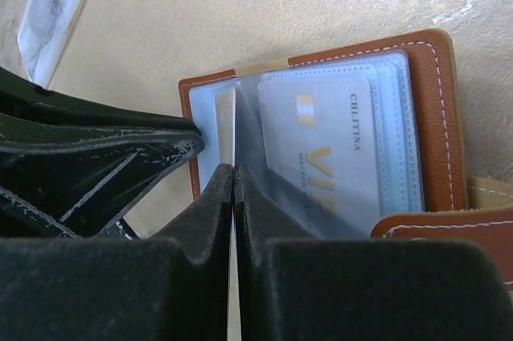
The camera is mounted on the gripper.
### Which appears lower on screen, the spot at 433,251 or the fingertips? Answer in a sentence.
In the photo, the spot at 433,251 appears lower than the fingertips.

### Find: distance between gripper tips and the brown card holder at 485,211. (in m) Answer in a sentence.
The distance separating the brown card holder from the fingertips is 0.085 m.

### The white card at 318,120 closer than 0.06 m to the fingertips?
yes

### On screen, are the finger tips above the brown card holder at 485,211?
Yes.

